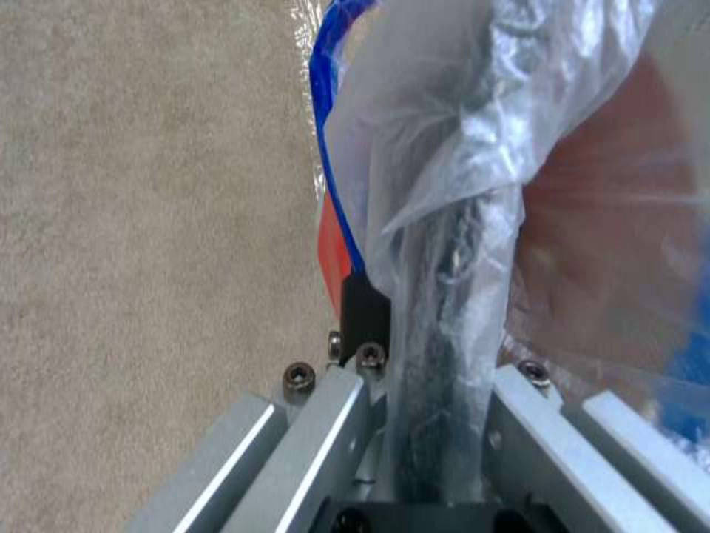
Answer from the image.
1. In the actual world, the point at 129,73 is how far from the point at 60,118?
distance from the point at 129,73 to the point at 60,118 is roughly 8cm
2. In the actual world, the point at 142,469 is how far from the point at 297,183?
distance from the point at 142,469 to the point at 297,183 is roughly 30cm
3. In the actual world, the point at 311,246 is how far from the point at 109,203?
distance from the point at 311,246 to the point at 109,203 is roughly 23cm
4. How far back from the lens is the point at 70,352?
The camera sees the point at 70,352 at a depth of 38cm.
